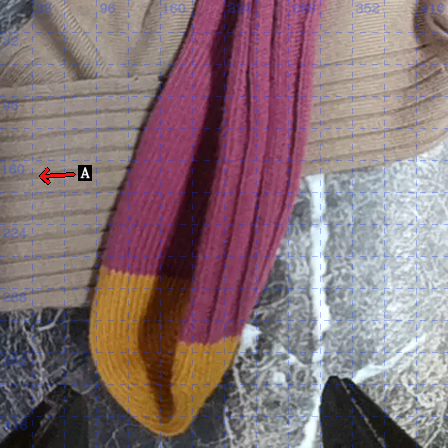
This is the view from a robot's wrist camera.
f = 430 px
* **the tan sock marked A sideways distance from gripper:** left by 1.9 inches
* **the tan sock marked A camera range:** 5.0 inches
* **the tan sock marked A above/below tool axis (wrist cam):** up by 1.4 inches
